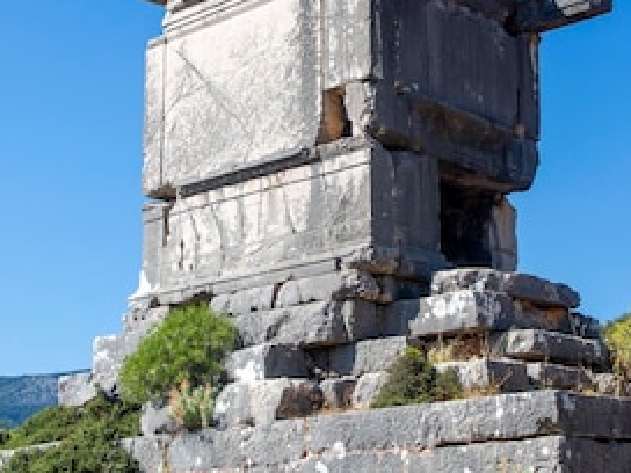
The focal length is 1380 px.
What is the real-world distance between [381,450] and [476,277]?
5.71ft

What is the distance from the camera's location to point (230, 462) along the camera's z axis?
9531 millimetres

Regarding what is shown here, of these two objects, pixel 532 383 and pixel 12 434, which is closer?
pixel 532 383

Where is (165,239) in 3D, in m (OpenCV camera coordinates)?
(-1.27, 0.03, 11.74)

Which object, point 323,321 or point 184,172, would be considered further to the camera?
point 184,172

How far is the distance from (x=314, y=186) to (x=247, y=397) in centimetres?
176

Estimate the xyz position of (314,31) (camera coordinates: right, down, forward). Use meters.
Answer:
(-0.01, -1.61, 10.77)

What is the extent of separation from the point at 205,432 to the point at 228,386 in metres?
0.37

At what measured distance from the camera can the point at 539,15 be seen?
11.7 metres

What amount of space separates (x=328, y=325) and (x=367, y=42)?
2168 millimetres

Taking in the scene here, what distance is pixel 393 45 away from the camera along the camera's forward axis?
10.5 m

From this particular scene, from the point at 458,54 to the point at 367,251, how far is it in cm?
220

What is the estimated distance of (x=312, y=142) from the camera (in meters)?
10.5

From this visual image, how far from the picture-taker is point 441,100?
10.8 metres

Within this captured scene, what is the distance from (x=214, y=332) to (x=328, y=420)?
1.59 meters

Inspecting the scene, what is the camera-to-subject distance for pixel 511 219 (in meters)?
11.8

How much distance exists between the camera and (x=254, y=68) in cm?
1120

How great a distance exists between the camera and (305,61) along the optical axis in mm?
10748

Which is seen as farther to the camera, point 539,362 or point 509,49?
point 509,49

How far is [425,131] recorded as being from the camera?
35.3 feet

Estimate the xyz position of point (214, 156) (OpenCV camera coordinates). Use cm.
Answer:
(-83, -66, 1139)
